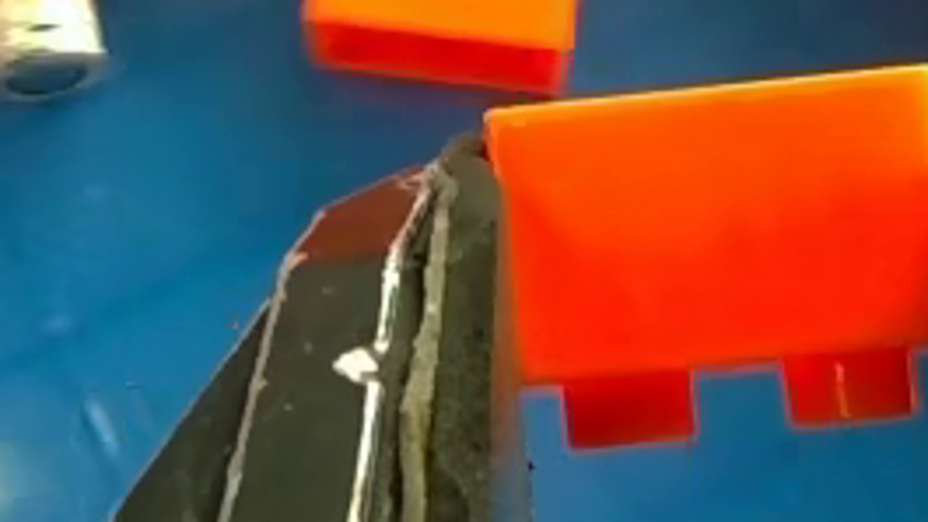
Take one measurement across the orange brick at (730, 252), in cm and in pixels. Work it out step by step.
Actual size ≈ 1.8 cm
Endpoints: (714, 89), (743, 368)
Size in pixels = √((743 − 714)² + (368 − 89)²) = 281 px
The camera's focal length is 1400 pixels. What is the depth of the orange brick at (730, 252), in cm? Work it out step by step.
Distance = focal length × actual size / size in pixels = 1400 × 1.8 / 281 = 9.0 cm
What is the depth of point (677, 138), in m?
0.09
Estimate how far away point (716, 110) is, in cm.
9.2
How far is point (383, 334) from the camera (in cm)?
7.3
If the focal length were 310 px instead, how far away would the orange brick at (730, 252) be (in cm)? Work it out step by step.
Distance = focal length × actual size / size in pixels = 310 × 1.8 / 281 = 2.0 cm
